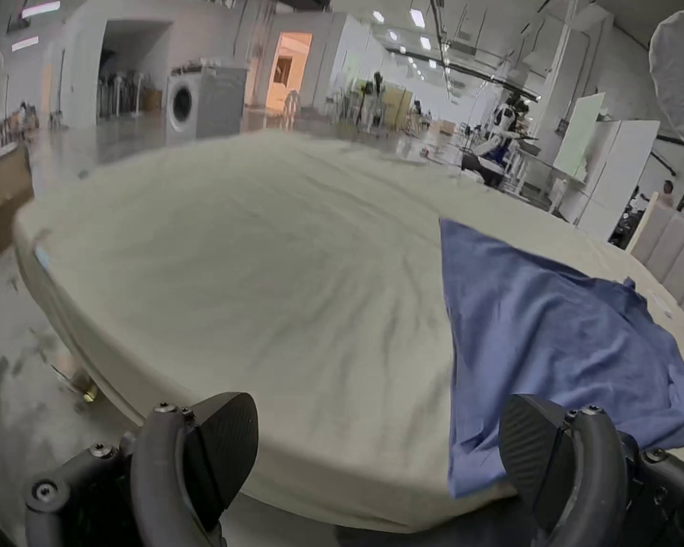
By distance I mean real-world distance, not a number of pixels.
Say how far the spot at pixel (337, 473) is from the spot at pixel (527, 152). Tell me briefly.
Best guess: 4.47 m.
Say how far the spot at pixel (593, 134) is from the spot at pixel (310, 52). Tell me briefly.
Best guess: 6.59 m.
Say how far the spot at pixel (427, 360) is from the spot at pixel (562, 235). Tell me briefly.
Best guess: 0.83 m.
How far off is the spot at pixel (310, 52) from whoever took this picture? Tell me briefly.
Looks like 5.43 m.
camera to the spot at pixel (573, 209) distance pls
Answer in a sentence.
That's 2.84 m.
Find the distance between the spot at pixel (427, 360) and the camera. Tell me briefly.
About 0.23 m.
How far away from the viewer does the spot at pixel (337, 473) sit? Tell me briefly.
Close to 0.15 m.
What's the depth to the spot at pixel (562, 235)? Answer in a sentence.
That's 0.69 m.
